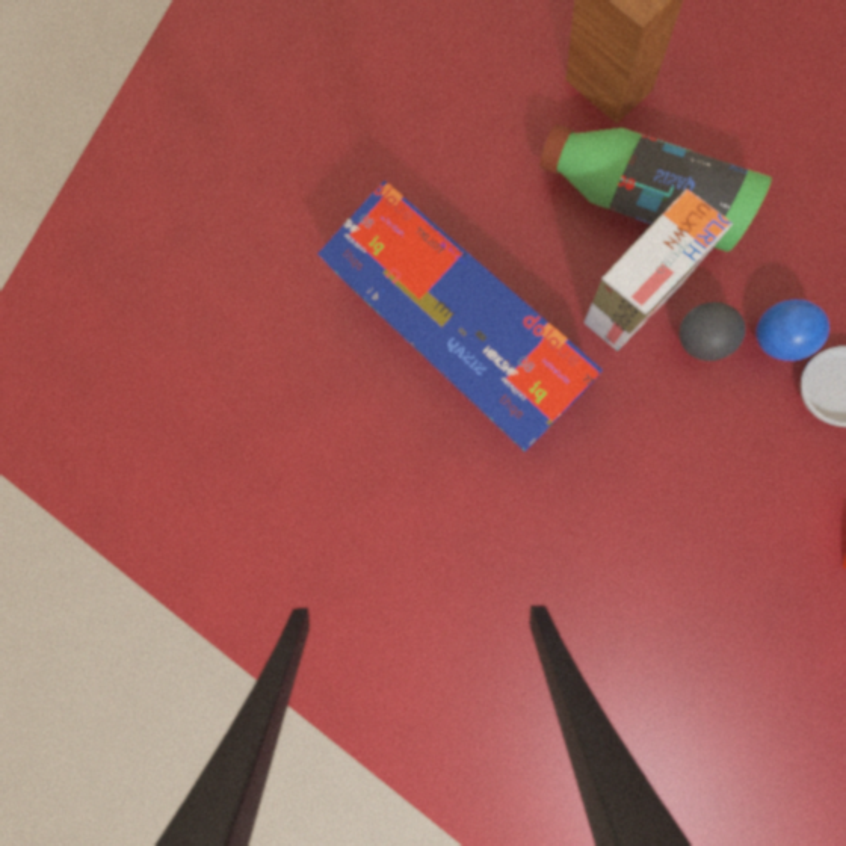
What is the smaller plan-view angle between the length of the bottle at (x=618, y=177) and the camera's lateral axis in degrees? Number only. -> 27
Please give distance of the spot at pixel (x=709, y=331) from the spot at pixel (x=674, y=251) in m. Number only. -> 0.075
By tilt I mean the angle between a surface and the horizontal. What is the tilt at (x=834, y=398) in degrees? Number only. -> 0
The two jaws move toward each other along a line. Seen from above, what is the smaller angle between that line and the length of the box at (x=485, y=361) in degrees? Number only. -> 45
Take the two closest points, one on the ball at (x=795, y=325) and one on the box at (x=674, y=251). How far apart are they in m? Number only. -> 0.054
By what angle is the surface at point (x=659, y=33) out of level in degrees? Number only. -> 90
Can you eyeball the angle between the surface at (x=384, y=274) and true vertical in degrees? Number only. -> 90
